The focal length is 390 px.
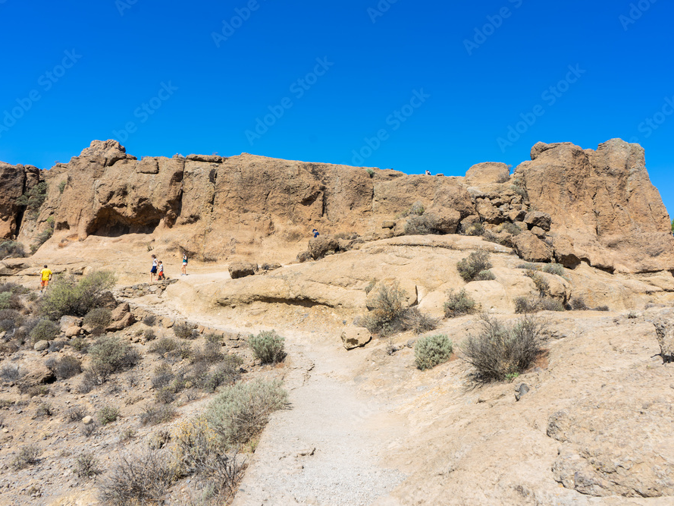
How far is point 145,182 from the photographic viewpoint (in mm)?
22768

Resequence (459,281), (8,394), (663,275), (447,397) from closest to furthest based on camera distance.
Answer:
(447,397) < (8,394) < (459,281) < (663,275)

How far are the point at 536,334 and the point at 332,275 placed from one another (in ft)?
26.4

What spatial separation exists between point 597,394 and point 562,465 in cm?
102

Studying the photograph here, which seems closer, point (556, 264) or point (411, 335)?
point (411, 335)

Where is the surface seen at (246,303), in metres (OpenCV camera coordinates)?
(-3.21, 1.79, 13.72)

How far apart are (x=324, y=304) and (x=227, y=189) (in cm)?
1297

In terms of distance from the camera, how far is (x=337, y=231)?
24.2m

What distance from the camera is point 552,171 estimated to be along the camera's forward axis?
23.3 m

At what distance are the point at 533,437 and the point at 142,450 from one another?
5.76 metres

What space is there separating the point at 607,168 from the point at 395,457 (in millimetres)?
25547

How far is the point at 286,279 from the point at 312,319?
182cm

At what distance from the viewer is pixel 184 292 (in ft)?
50.6

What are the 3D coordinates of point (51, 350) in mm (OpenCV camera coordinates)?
(-8319, 2845, 11268)

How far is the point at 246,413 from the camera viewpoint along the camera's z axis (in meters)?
5.54

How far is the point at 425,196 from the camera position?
24532 millimetres

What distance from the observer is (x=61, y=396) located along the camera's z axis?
9.10 metres

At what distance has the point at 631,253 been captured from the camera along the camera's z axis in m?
21.2

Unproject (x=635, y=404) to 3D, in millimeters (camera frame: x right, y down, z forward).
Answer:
(2325, 1181, 3067)

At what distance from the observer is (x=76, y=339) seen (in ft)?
38.9

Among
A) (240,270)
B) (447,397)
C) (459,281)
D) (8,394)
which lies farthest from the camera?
(240,270)

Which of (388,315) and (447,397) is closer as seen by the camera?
(447,397)

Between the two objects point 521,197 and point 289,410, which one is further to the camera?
point 521,197
